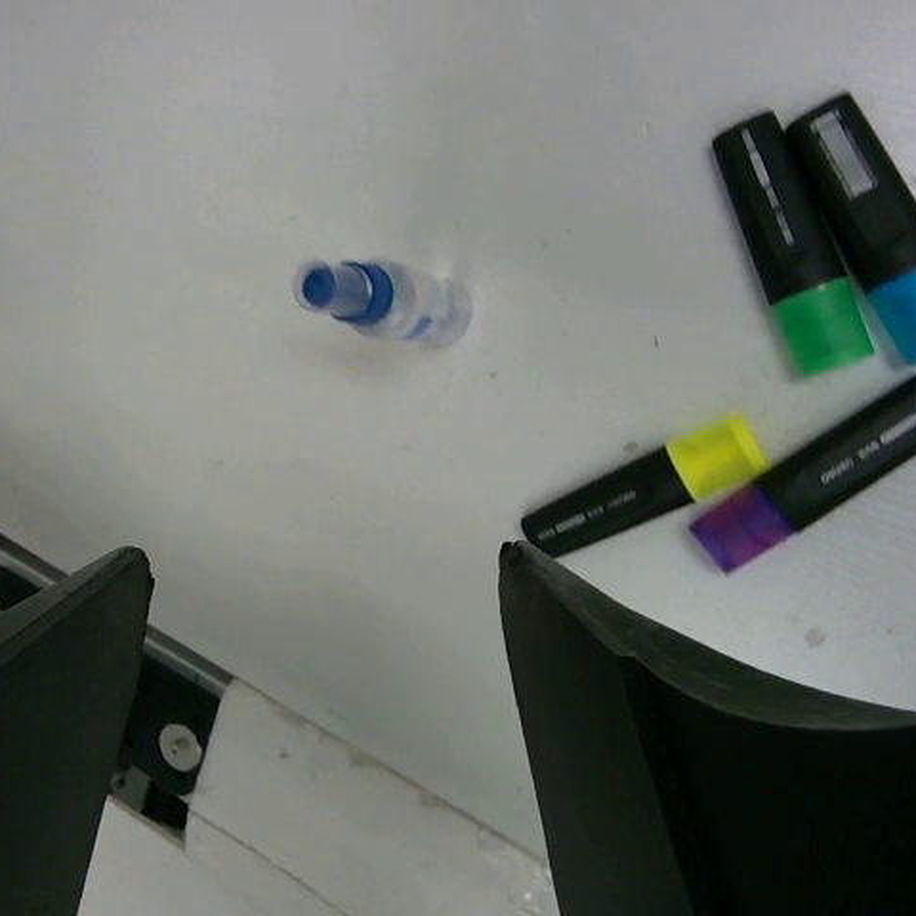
Suppose a hand presses on the camera-view left side of the blue-capped marker at column 894, row 252 and shoves it sideways; will the blue-capped marker at column 894, row 252 go toward the gripper or away from the gripper? Away from the gripper.
Tapping the green-capped marker at column 810, row 291 on its left edge sends it which way, away from the centre or toward the centre of the image? Away from the centre.
